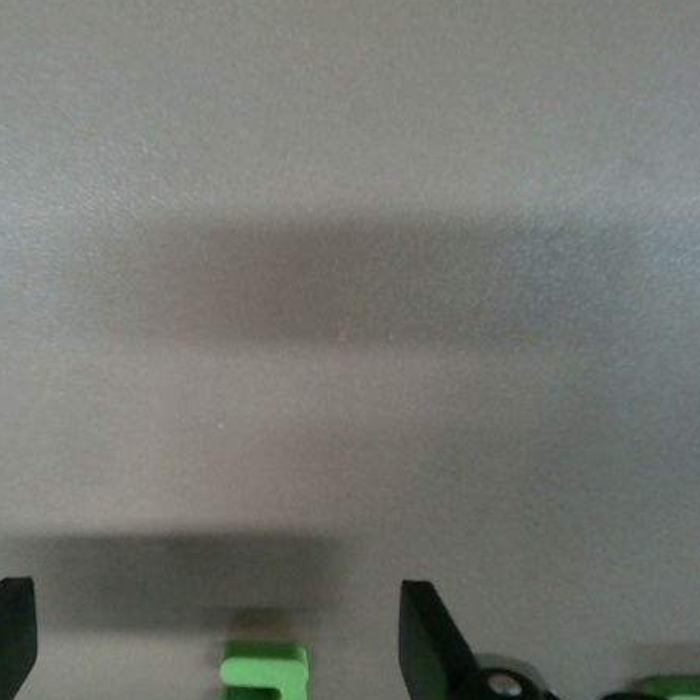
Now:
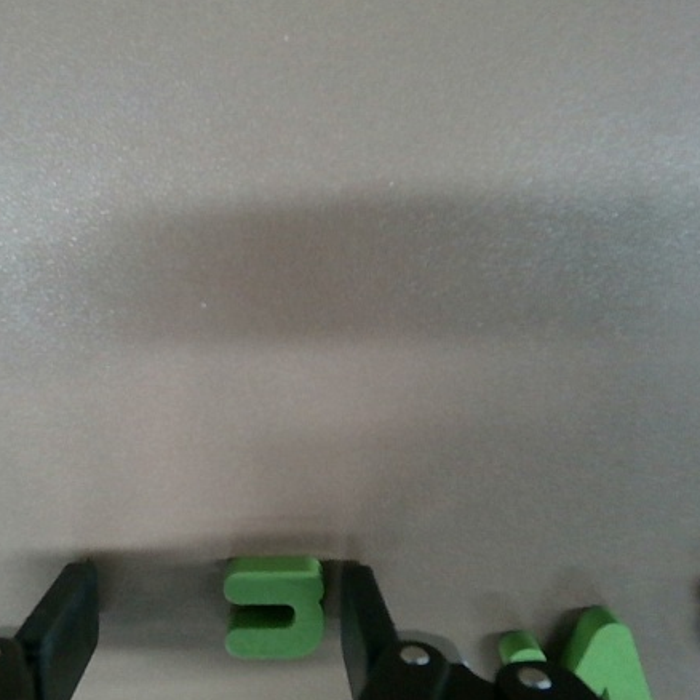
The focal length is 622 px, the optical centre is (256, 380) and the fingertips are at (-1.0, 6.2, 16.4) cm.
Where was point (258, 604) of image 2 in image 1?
[248, 686]
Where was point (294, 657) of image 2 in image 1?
out of view
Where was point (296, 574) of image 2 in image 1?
[284, 662]
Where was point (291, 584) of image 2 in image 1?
[279, 669]
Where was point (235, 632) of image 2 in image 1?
out of view
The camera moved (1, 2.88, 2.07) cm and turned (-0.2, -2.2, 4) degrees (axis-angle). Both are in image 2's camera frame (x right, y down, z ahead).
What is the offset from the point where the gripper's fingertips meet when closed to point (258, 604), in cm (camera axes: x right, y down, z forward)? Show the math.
Same point in image 1: (248, 686)
Lens distortion: small
With the camera's turn undone = (248, 686) rotated by (0.2, 2.2, -4) degrees = (293, 683)
Disparity in y = 683 − 604 = 79 px
Pixels from centre = 683 − 380 = 303 px
Depth = (focal length × move down − pixels from centre × move ahead) ÷ disparity = (622 × 2.88 − 303 × 2.07) ÷ 79 = (1791.36 − 627.21) ÷ 79 = 1164.15 ÷ 79 = 14.7 cm
Right of the camera = (x − centre x) × depth ÷ focal length = (258 − 256) × 14.7 ÷ 622 = 0.0 cm
Down from the camera = (y − centre y) × depth ÷ focal length = (604 − 380) × 14.7 ÷ 622 = 5.3 cm
Offset = (right, down, depth) − fingertips = (0.0, 5.3, 14.7) − (-1.0, 6.2, 16.4) = (1.0, -0.9, -1.7) cm
Would the fingertips close on that exact spot? maybe
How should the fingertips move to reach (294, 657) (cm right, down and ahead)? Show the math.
Same point in image 1: out of view, so can't triangulate
Depth by eye ≈ 15.0 cm
Right of the camera = (x − centre x) × depth ÷ focal length = (294 − 256) × 15.0 ÷ 622 = 0.9 cm
Down from the camera = (y − centre y) × depth ÷ focal length = (657 − 380) × 15.0 ÷ 622 = 6.7 cm
Offset = (right, down, depth) − fingertips = (0.9, 6.7, 15.0) − (-1.0, 6.2, 16.4) = (1.9, 0.5, -1.4) cm
Would the fingertips close on that exact spot? yes
